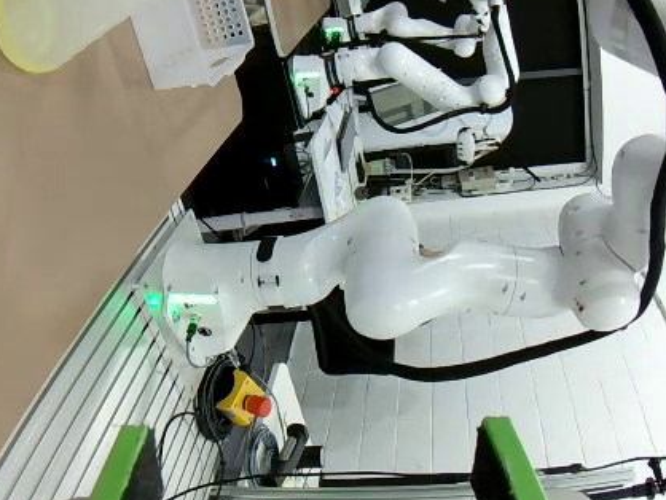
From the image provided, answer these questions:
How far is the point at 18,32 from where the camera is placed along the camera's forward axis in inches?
14.63

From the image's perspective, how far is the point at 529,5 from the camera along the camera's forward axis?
445.8 centimetres

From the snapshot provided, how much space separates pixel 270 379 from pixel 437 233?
3.829 meters

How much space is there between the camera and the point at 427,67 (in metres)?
1.838

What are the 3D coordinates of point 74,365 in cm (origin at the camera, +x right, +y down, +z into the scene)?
(-31.7, 13.9, 64.7)

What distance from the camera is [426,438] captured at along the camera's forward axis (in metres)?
3.101

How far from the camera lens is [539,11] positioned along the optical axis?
14.653 ft

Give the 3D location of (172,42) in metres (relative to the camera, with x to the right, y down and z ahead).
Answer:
(-0.178, -0.235, 0.603)

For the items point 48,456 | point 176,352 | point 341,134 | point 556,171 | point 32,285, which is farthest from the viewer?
point 556,171

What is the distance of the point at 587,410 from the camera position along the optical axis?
9.716ft

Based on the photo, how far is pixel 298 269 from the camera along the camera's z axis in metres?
0.846

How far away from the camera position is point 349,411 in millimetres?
3390

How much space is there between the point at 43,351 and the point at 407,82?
1641 mm

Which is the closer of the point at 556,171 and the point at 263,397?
the point at 263,397

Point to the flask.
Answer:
(69,0)

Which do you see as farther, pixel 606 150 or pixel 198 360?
pixel 606 150

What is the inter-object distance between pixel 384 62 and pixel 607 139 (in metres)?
3.407

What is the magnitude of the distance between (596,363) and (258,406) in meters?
2.857
